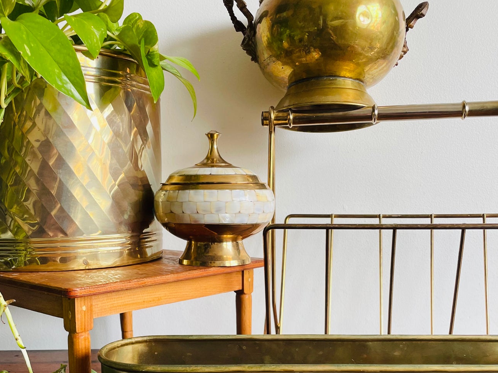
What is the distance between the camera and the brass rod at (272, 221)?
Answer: Approximately 0.806 m.
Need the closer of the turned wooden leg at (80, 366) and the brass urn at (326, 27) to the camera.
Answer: The turned wooden leg.
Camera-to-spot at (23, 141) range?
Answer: Estimated at 0.583 m.
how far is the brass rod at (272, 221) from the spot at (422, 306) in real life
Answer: Roughly 0.271 m.
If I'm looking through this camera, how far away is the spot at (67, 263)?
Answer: Looks like 0.613 m.
